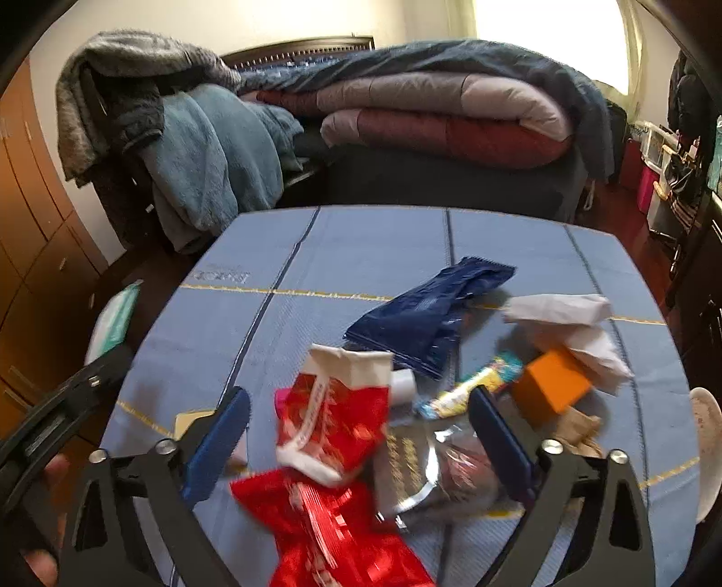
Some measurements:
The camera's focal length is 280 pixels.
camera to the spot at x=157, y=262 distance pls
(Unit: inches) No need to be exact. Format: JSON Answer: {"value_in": 54}
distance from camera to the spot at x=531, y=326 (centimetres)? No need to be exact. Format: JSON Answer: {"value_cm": 17}
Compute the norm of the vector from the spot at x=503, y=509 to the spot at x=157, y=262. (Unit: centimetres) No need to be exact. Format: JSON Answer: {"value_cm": 186}
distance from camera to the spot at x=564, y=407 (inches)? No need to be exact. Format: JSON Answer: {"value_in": 5}
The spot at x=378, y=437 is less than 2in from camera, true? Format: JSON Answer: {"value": false}
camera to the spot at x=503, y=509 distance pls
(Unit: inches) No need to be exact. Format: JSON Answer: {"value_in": 4}
